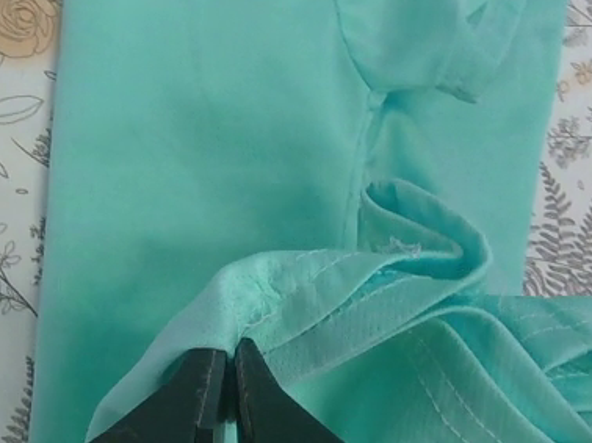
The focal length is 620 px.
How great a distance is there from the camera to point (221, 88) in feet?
0.739

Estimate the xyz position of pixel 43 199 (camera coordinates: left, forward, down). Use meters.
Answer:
(0.090, 0.212, -0.008)

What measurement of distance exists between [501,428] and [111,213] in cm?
14.3

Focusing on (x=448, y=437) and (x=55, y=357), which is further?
(x=55, y=357)

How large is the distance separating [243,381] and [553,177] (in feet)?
0.839

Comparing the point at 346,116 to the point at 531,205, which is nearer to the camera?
the point at 346,116

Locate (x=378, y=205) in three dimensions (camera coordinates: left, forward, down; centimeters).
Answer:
(-3.2, 24.8, -0.6)

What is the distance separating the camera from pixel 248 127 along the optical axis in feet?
0.748

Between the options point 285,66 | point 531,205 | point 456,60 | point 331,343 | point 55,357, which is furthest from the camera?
point 531,205

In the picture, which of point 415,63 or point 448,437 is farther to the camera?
point 415,63

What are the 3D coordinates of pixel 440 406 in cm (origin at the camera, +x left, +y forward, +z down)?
(-3.8, 16.1, 4.8)

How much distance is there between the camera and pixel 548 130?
31.5cm

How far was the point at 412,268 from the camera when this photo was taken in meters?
0.166

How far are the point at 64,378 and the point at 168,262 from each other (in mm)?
56

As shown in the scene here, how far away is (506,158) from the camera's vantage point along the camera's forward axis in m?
0.296

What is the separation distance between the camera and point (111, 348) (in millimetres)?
217

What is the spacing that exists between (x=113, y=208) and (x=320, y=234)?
7.8 centimetres

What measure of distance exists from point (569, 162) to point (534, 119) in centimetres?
3.7

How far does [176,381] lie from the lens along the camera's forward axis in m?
0.105

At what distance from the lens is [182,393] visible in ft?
0.324

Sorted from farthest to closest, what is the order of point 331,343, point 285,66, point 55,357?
1. point 285,66
2. point 55,357
3. point 331,343

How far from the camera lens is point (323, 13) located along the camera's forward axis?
0.239 m

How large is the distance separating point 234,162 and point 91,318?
7.7 centimetres
